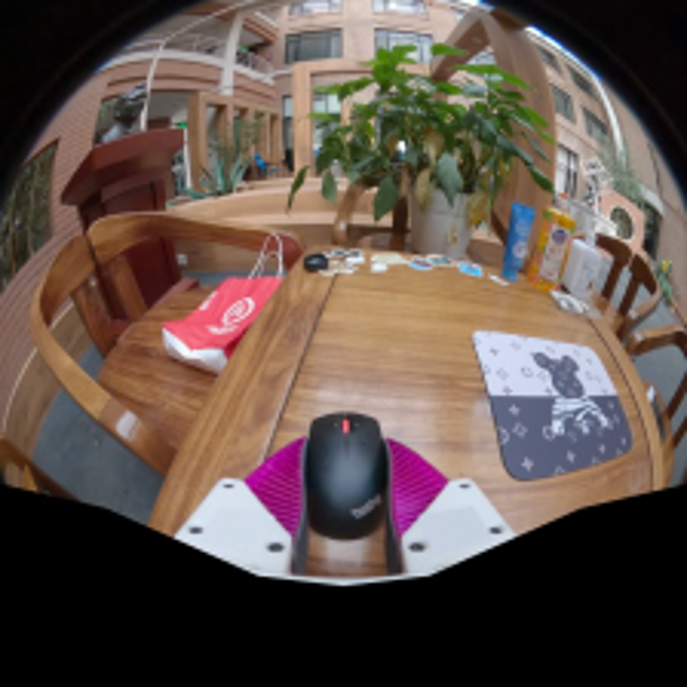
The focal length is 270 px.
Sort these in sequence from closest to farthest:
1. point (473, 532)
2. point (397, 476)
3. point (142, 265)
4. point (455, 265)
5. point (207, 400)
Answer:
point (473, 532) < point (397, 476) < point (207, 400) < point (455, 265) < point (142, 265)

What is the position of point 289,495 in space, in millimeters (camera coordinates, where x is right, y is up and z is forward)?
(-22, -61, 93)

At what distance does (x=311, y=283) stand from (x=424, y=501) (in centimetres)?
36.9

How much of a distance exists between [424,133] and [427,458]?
0.913 m

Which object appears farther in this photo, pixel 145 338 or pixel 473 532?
pixel 145 338

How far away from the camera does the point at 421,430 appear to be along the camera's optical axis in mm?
219

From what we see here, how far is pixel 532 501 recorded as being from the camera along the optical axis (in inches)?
5.95

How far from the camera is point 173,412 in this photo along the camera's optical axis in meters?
0.413

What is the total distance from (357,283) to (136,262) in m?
1.353

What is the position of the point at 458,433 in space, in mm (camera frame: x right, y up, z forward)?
(102, -81, 214)

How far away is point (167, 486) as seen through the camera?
16.3 centimetres

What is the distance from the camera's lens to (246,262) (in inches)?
65.42

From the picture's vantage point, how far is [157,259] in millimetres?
1211

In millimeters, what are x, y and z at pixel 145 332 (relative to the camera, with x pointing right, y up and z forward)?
(-563, 28, 608)

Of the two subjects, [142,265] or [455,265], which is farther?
[142,265]

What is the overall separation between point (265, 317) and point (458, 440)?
27.1cm

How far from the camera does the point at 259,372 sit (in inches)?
10.53

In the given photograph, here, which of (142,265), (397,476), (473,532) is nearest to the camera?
(473,532)

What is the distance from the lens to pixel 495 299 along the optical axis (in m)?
0.400

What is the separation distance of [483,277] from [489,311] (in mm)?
132

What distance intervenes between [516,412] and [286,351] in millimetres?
256

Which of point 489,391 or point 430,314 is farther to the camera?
point 430,314

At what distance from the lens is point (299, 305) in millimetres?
365
